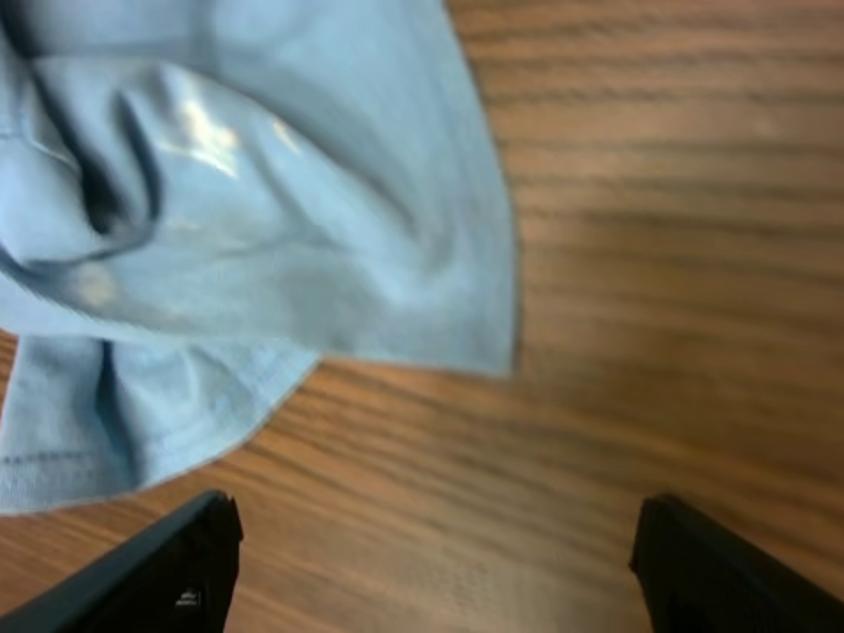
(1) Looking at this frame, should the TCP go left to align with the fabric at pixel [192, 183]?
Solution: yep
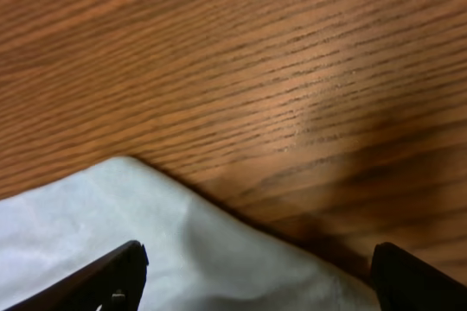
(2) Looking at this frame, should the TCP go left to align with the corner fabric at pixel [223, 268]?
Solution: yep
